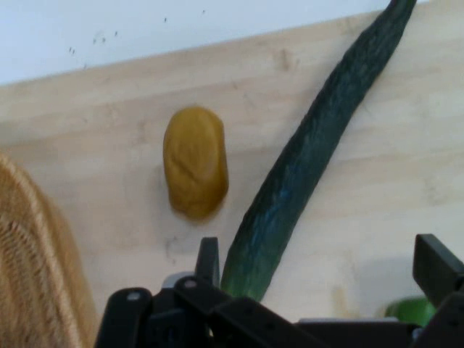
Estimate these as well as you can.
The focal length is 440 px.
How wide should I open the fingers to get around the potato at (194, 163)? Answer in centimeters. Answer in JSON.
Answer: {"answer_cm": 4.9}
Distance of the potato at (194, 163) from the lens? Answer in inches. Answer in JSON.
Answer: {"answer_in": 13.2}
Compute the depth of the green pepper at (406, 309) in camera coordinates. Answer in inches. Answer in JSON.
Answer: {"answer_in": 11.2}
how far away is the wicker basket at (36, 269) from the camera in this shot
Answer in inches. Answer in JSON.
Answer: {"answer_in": 15.0}
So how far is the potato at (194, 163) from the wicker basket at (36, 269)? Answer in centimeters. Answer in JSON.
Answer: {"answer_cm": 17.3}
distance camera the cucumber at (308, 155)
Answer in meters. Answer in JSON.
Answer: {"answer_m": 0.339}
